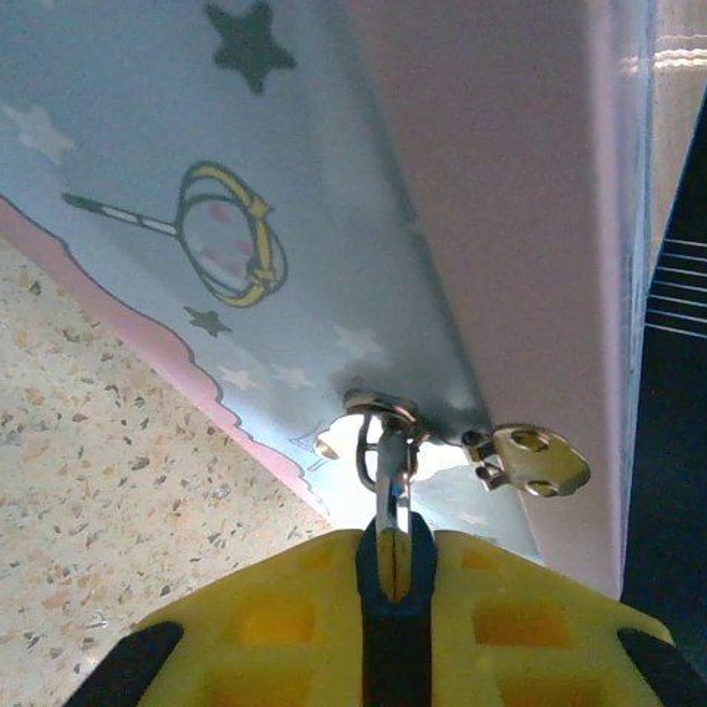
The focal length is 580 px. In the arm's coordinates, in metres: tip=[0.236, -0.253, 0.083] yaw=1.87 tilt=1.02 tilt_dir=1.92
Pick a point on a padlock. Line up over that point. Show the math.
Padlock: pixel (391, 451)
Going straight down, the gripper lands at: (125, 433)
Gap right in the image ≈ 0.003 m
Gap up in the image ≈ 0.019 m, after correcting for the viewing angle (in raw pixels, the point is below the landing spot)
Image right, in the arm's axes = (cos(yaw), sin(yaw)) = (cos(1.87), sin(1.87)) = (-0.295, 0.956)
Image up, in the arm's axes = (-sin(yaw), cos(yaw)) = (-0.956, -0.295)
Move = gap right × image right + gap up × image up = 0.003 × (-0.295, 0.956) + 0.019 × (-0.956, -0.295) = (-0.019, -0.003) m
Goal = tip + move = (0.236, -0.253) + (-0.019, -0.003) = (0.217, -0.256) m
Length of the move = √((-0.019)² + (-0.003)²) = 0.019 m
Lined up before the move (within 0.02 m)? 0.019 < 0.02, so yes
